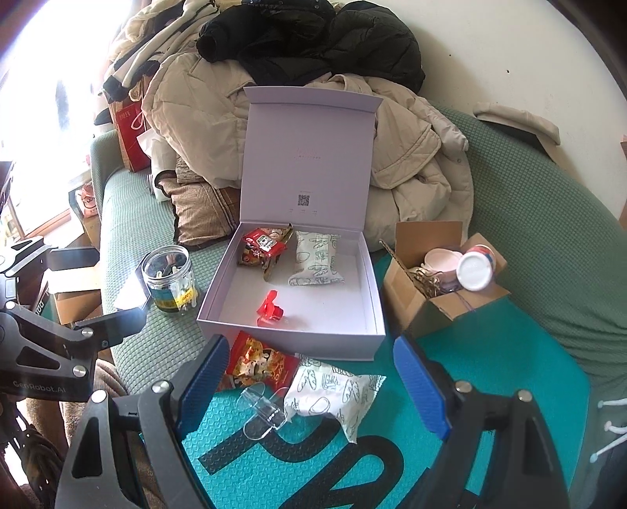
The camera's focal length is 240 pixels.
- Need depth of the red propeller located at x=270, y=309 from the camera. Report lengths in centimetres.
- 30.2cm
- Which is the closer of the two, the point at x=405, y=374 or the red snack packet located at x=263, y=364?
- the point at x=405, y=374
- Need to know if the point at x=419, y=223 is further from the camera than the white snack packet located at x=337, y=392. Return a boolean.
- true
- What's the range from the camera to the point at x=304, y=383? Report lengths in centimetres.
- 23.9cm
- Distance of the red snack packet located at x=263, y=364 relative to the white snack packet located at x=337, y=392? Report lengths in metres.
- 0.087m
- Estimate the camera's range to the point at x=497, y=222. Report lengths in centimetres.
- 40.7cm
